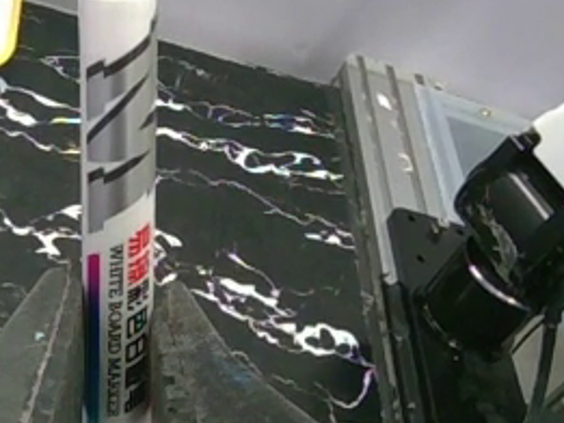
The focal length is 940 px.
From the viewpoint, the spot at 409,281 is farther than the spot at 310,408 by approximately 95 mm.
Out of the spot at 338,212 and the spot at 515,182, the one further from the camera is the spot at 338,212.
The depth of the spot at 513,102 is 883 mm.
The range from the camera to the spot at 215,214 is 627 mm.
